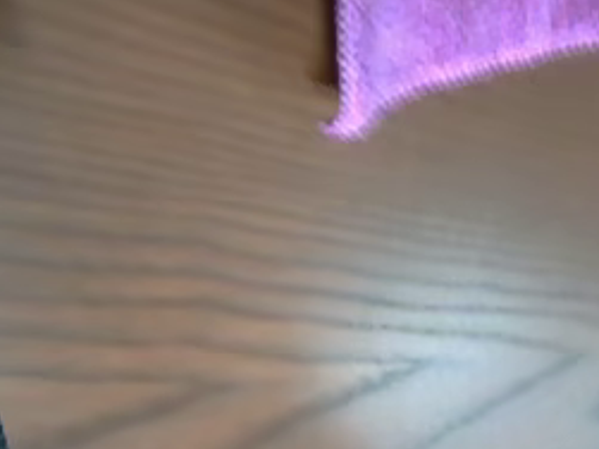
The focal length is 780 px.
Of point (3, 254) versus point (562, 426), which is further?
point (562, 426)

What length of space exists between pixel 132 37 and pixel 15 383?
8.2cm

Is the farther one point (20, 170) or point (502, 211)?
point (502, 211)

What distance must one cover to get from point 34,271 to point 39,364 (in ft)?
0.08

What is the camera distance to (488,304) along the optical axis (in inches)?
11.08

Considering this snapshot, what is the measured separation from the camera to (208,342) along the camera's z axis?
210 millimetres

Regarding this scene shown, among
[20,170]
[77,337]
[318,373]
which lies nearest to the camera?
[20,170]

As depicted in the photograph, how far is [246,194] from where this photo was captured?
194 millimetres

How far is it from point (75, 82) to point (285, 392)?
120 mm

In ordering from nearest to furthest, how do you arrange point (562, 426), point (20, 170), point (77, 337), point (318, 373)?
1. point (20, 170)
2. point (77, 337)
3. point (318, 373)
4. point (562, 426)

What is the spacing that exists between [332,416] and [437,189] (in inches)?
3.22

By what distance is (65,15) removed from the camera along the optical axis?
0.488 ft

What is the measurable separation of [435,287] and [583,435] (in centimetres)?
18.4

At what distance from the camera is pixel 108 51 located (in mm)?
157

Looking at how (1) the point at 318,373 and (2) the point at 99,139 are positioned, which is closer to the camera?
(2) the point at 99,139

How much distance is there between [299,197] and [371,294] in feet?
0.17

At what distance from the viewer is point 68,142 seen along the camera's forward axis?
6.34 inches

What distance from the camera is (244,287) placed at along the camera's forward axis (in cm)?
20.8

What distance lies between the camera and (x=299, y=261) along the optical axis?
21.5 cm

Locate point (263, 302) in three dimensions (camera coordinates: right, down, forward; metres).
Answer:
(-0.009, 0.021, 0.215)

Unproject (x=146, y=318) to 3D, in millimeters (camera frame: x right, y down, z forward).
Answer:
(-37, 23, 194)

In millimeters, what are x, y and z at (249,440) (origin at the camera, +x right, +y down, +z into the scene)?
(-15, 64, 237)

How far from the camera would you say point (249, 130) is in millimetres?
186
